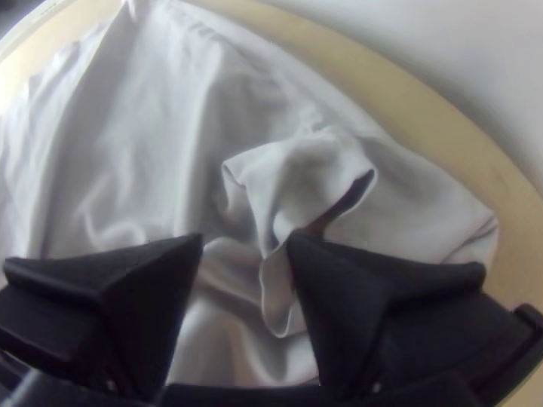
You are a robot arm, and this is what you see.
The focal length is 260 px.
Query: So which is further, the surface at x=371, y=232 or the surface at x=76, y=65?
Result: surface at x=76, y=65
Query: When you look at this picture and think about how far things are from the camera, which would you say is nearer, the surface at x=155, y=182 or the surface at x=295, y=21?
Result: surface at x=155, y=182
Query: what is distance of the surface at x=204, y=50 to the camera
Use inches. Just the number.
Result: 9.0
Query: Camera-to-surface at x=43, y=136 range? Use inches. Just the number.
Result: 7.6
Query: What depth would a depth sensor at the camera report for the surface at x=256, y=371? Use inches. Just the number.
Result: 4.5
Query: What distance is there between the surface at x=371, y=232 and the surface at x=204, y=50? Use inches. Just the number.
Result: 9.1
